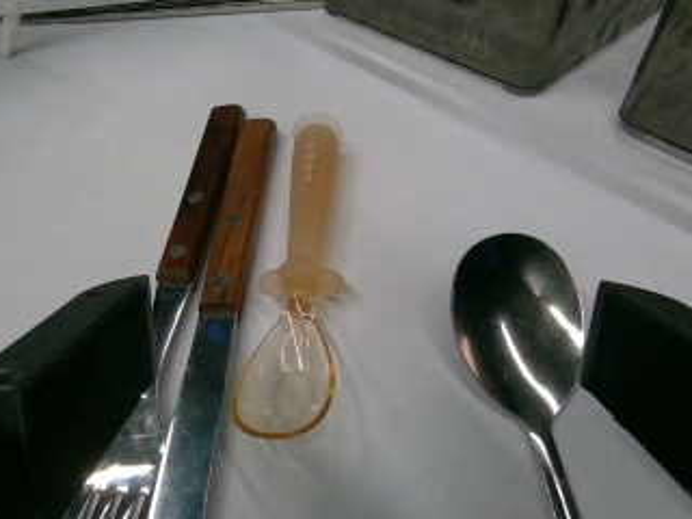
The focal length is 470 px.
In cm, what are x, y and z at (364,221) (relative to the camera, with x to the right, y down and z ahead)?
(0.6, -1.4, 17.1)

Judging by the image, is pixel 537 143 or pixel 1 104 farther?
pixel 1 104

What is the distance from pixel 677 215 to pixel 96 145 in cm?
24.2

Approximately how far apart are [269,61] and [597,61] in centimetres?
16.1

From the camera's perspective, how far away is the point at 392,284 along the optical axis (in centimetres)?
15.2

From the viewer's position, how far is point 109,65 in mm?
273

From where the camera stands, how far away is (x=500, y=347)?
0.125m

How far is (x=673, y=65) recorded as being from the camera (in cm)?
16.3

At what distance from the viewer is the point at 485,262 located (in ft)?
0.432

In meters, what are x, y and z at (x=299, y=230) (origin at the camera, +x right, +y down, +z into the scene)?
(-0.016, -0.010, 0.160)

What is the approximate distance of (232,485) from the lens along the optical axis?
118mm

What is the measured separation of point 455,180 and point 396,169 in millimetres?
23

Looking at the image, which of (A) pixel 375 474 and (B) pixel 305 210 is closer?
(A) pixel 375 474

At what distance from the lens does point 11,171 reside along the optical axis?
0.217 m

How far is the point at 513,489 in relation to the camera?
0.365ft

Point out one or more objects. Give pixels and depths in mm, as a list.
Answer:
- spoon (515, 325): 126 mm

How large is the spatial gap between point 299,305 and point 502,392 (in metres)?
0.062

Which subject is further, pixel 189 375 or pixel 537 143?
pixel 537 143
